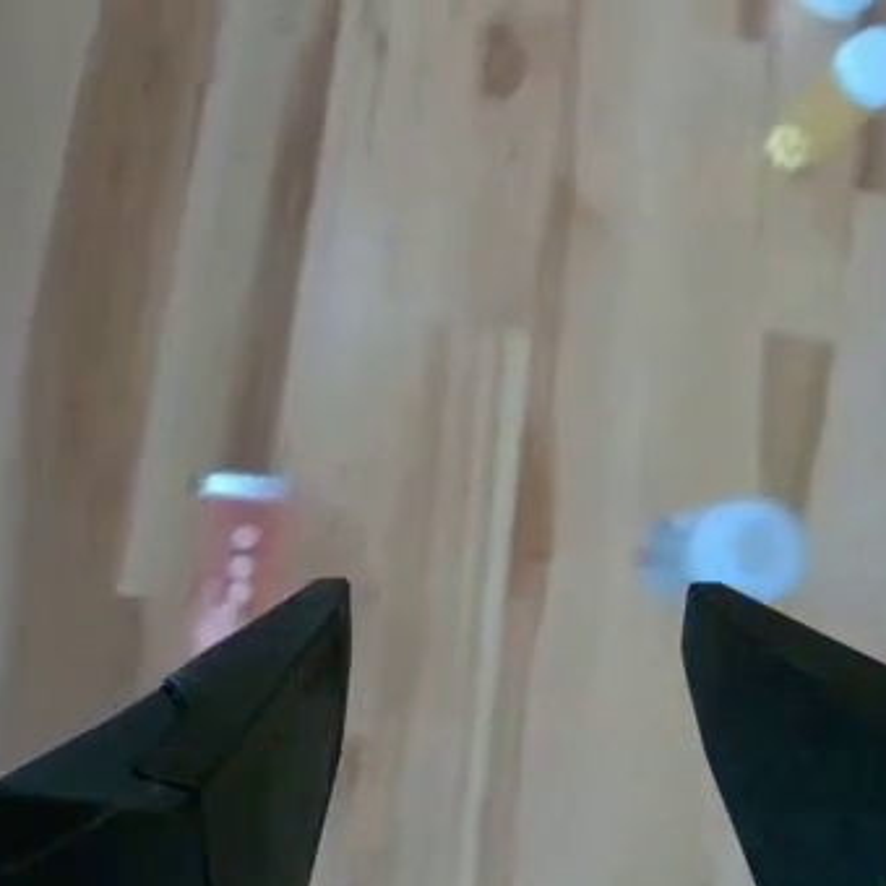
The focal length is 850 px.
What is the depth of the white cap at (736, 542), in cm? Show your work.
Real span ≈ 3.6 cm
Opposite edges: (693, 529), (807, 564)
Span in the image = √((807 - 693)² + (564 - 529)²) = 119 px
Distance = focal length × real span / span in the image = 850 × 3.6 / 119 = 25.7 cm
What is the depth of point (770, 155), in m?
0.351
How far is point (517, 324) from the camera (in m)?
0.321
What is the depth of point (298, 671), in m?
0.078
